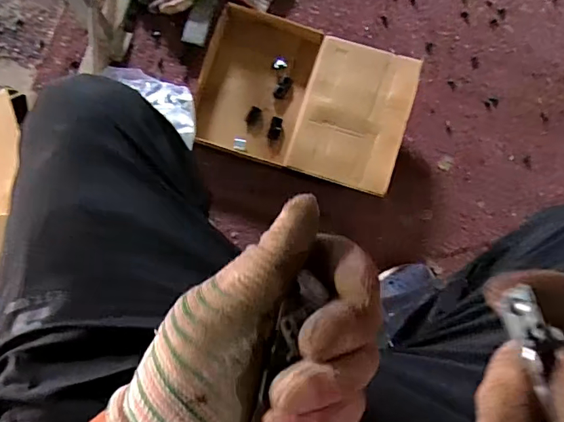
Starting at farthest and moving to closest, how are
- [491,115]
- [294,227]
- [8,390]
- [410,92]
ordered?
1. [491,115]
2. [410,92]
3. [8,390]
4. [294,227]

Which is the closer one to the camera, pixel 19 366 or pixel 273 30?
pixel 19 366

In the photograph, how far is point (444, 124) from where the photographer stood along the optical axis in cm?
91.5

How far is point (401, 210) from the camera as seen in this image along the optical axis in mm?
901

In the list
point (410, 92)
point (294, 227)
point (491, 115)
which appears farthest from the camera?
point (491, 115)

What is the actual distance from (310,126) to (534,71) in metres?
0.458

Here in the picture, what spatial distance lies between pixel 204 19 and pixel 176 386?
0.825m

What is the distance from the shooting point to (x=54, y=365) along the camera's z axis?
31.6cm

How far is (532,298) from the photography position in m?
0.171

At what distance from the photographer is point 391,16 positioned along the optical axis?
0.944 m

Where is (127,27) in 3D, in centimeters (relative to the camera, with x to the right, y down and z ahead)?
(-28.4, -33.9, 90.2)

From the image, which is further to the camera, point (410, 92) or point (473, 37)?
point (473, 37)

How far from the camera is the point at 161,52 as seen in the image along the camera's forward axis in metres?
0.903

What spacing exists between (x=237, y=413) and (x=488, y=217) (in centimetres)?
78.9

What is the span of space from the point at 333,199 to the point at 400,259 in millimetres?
166

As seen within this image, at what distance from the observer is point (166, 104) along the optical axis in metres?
0.823

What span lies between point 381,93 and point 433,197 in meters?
0.213

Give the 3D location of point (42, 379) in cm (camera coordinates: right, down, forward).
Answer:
(-15.2, 10.7, 31.1)

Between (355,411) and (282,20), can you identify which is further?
(282,20)

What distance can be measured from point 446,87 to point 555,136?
0.740 feet

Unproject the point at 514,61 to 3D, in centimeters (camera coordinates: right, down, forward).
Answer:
(45.0, -28.9, 94.8)

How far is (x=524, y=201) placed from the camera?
904mm

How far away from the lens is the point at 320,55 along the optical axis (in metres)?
0.886
